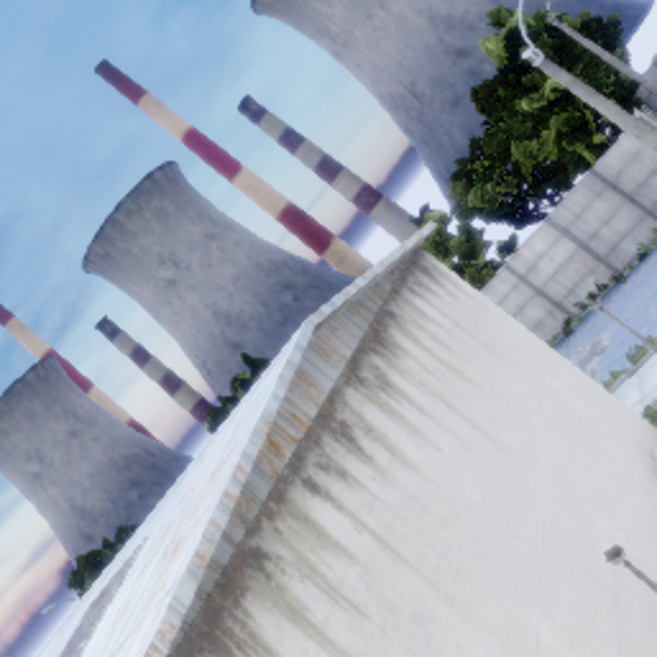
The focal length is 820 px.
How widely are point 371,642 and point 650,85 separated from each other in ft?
110

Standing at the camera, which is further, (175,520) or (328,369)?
(328,369)

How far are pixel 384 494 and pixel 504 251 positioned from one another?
2933cm

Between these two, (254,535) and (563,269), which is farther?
(563,269)

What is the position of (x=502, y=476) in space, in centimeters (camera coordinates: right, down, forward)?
(283, 235, 1512)

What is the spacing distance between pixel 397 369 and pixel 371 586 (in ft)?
17.3

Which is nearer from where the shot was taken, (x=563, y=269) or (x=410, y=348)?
(x=410, y=348)

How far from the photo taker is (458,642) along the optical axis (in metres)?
11.3

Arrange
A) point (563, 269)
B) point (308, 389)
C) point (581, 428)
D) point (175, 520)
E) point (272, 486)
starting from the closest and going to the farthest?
point (272, 486)
point (175, 520)
point (308, 389)
point (581, 428)
point (563, 269)

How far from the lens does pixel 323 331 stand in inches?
589

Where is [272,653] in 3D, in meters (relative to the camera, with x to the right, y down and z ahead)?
(-0.67, 3.31, 9.29)

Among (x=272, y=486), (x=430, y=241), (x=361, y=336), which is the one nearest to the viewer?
(x=272, y=486)

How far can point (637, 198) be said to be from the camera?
35.5 metres

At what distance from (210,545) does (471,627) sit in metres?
4.40

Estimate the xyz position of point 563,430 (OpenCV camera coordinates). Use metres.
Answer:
(4.63, 1.87, 18.10)

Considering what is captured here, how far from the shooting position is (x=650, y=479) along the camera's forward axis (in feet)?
62.2

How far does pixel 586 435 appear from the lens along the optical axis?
18.6 m

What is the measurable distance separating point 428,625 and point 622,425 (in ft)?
35.0

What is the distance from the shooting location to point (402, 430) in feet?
46.5

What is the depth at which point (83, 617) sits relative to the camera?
14.1 metres

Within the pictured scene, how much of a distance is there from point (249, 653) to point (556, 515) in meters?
7.74

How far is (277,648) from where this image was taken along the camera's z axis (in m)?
9.38

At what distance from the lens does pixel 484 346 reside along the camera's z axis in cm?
1890
